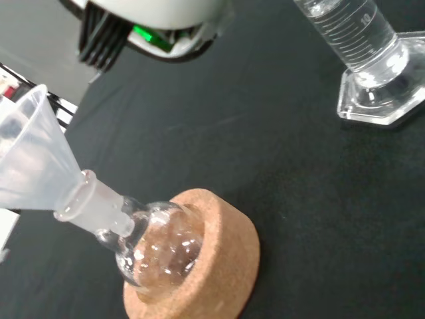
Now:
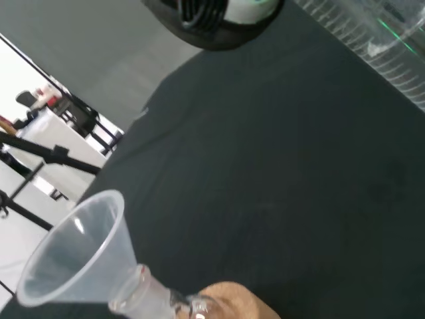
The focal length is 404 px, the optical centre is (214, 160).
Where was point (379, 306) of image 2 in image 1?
[343, 177]
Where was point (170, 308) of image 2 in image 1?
[127, 215]
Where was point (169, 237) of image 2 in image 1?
[132, 177]
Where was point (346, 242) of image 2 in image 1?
[306, 130]
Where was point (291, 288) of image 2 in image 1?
[255, 187]
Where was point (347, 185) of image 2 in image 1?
[303, 80]
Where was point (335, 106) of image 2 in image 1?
[286, 11]
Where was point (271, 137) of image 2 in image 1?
[226, 58]
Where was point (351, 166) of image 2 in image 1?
[306, 61]
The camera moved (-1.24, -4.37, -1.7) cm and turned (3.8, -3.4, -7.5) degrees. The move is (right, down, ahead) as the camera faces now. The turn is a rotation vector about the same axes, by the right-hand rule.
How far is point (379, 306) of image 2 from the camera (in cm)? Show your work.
In image 1: (343, 177)
Lens distortion: small
Corrected for the turn = (343, 177) rotated by (-3.8, 3.4, 7.5) degrees = (366, 223)
Disparity in y = 223 − 306 = -83 px
Pixels from centre = 223 − 160 = 63 px
Depth = (focal length × move down − pixels from centre × move ahead) ÷ disparity = (404 × (-4.37) − 63 × (-1.7)) ÷ (-83) = (-1765.48 − (-107.1)) ÷ (-83) = -1658.38 ÷ (-83) = 20.0 cm
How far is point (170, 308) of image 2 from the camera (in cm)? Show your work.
In image 1: (127, 215)
Lens distortion: small
Corrected for the turn = (127, 215) rotated by (-3.8, 3.4, 7.5) degrees = (143, 231)
Disparity in y = 231 − 308 = -77 px
Pixels from centre = 231 − 160 = 71 px
Depth = (focal length × move down − pixels from centre × move ahead) ÷ disparity = (404 × (-4.37) − 71 × (-1.7)) ÷ (-77) = (-1765.48 − (-120.7)) ÷ (-77) = -1644.78 ÷ (-77) = 21.4 cm
